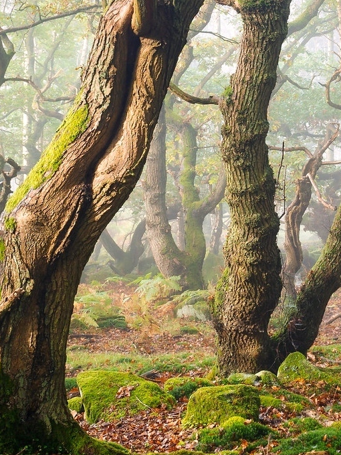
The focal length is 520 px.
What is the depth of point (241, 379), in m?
6.504
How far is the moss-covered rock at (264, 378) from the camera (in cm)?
643.8
